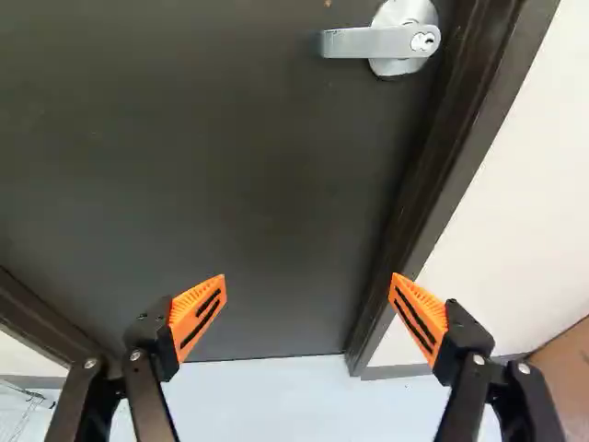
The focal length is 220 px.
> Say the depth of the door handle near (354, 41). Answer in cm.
22.3
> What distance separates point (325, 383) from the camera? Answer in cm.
83.1
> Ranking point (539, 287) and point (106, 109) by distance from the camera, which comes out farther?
point (539, 287)
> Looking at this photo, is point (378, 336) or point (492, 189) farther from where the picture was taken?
point (378, 336)
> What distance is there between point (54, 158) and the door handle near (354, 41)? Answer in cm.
48.0
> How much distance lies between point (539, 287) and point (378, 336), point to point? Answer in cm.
40.8
